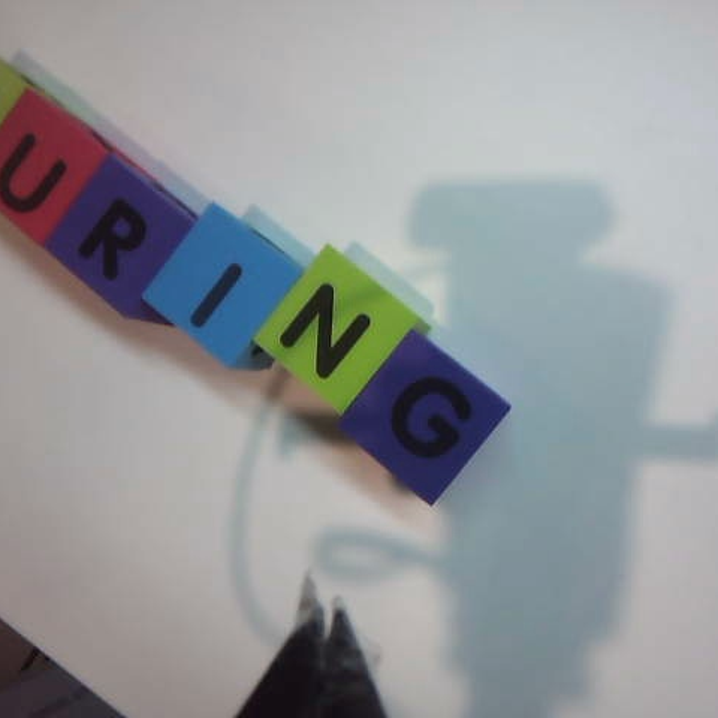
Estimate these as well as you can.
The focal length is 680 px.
Q: Lateral shift needed to align the end effector with the purple block seen at (x=425, y=415), in m?
A: 0.020 metres right
Q: Sideways move to line up with the light blue block seen at (x=219, y=287), please. Give it in m.
A: 0.065 metres left
Q: What's the along-axis gap between the gripper tips and the light blue block seen at (x=219, y=287), in m?
A: around 0.192 metres
Q: Tool tip moves 0.29 metres along its heading. Still short of the purple block seen at (x=425, y=415) afterwards? (Y/N)
A: N
